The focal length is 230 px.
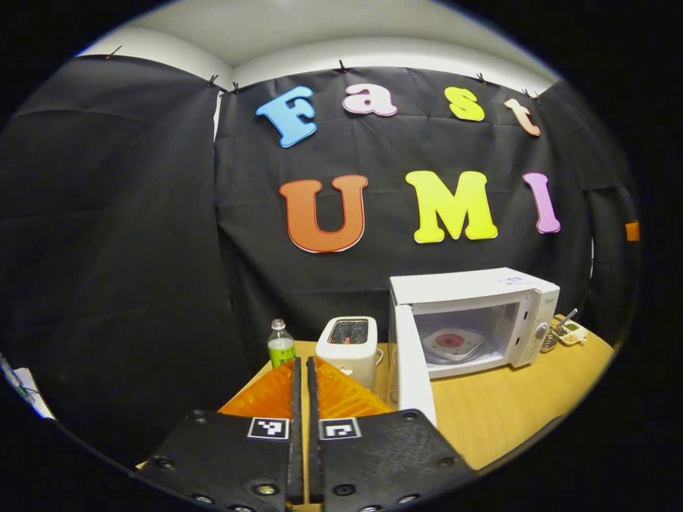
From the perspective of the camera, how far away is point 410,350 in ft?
0.78

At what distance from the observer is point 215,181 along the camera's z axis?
0.73 meters

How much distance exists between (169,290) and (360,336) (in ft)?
1.87

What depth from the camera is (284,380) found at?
0.11m

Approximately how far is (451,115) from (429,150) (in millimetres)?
276

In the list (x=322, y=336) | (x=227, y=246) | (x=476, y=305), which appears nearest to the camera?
(x=476, y=305)

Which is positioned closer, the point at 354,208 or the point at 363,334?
the point at 363,334

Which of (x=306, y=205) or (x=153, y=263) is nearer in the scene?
(x=153, y=263)

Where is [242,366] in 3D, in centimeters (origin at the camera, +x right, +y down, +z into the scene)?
(-37.1, 49.5, 73.0)

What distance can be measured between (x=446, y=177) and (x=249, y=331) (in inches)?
38.74

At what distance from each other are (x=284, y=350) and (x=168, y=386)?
520mm

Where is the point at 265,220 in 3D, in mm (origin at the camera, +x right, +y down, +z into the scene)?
(-260, -139, 741)

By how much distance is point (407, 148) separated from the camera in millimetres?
742

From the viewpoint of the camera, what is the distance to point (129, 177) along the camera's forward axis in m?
0.42

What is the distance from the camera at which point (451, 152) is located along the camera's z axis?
73.2 centimetres

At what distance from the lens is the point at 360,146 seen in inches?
29.36

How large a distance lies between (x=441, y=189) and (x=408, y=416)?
2.729ft

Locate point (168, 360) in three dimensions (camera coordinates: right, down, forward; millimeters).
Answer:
(-533, 381, 493)

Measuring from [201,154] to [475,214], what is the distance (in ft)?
3.40

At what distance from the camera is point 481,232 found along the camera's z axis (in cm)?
73.3

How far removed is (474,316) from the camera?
55.5 centimetres

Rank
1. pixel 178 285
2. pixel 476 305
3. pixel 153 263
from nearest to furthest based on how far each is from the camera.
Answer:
pixel 476 305, pixel 153 263, pixel 178 285

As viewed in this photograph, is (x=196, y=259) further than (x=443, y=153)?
No
